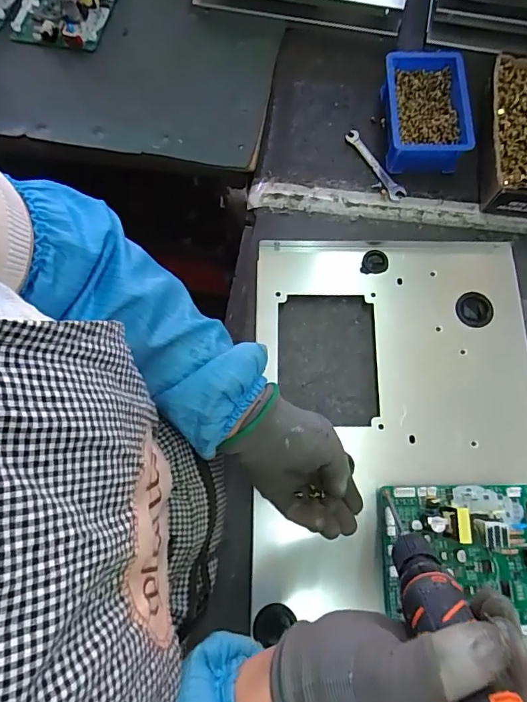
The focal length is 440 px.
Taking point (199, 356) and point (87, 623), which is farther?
point (199, 356)

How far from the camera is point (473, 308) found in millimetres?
504

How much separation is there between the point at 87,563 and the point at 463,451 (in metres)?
0.394

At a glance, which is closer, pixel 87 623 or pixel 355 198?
pixel 87 623

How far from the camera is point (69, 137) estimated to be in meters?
0.595

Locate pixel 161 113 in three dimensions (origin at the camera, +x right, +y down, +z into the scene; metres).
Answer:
(-0.139, -0.327, 0.602)

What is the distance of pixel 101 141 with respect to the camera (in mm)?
595

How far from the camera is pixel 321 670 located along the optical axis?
25.5cm

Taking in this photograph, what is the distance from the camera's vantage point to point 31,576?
6.85 inches

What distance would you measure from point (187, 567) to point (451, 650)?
0.206 meters

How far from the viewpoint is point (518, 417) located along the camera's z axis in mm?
468

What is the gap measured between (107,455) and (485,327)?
44.0 cm

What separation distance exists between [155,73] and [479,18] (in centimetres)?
47.2

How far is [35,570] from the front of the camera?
176mm

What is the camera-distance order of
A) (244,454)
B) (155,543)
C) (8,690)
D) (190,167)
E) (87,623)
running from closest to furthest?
(8,690) → (87,623) → (155,543) → (244,454) → (190,167)

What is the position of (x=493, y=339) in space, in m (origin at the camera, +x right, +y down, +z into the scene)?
(0.263, -0.014, 0.492)

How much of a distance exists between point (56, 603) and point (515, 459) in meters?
0.444

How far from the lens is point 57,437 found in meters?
0.194

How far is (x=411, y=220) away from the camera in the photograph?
1.821ft

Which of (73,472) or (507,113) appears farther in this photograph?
(507,113)

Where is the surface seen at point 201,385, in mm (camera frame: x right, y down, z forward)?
(-46, 25, 340)

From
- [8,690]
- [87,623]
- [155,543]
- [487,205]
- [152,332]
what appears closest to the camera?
[8,690]

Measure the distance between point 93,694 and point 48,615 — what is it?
1.79 inches
